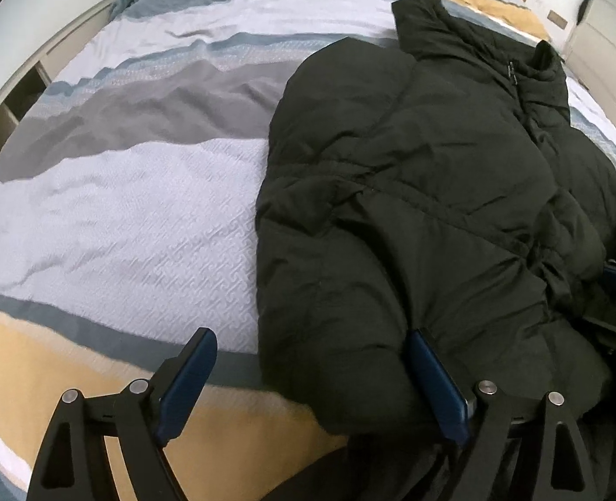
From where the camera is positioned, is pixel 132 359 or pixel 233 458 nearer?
pixel 233 458

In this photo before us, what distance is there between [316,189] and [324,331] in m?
0.06

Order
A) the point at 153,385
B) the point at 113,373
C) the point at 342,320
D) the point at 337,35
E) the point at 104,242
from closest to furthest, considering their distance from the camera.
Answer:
1. the point at 153,385
2. the point at 342,320
3. the point at 113,373
4. the point at 104,242
5. the point at 337,35

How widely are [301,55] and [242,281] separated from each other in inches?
11.41

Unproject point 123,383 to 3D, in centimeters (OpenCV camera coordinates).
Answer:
(-12.6, 8.9, 13.6)

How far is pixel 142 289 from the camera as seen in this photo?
0.16m

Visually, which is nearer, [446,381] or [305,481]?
[446,381]

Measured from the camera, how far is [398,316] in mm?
107

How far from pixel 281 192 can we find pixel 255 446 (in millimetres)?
143

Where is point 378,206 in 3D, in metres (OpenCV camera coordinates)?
(0.030, -0.018, 0.111)

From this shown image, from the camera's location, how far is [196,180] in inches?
7.72

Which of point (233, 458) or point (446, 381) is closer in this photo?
point (446, 381)

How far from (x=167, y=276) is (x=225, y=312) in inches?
1.97

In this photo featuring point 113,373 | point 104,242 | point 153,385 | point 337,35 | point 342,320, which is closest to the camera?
point 153,385

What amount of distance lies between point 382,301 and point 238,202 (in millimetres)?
126

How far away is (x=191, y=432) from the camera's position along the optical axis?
0.417 feet

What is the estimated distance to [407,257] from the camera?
10.8 centimetres

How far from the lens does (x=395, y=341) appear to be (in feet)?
0.33

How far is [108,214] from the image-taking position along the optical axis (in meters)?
0.18

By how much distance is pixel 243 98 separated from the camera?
0.777 ft

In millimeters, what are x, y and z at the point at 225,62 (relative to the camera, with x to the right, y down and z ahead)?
(-105, -237, 271)

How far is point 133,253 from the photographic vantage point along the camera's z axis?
0.565 ft

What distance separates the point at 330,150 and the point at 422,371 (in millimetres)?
105
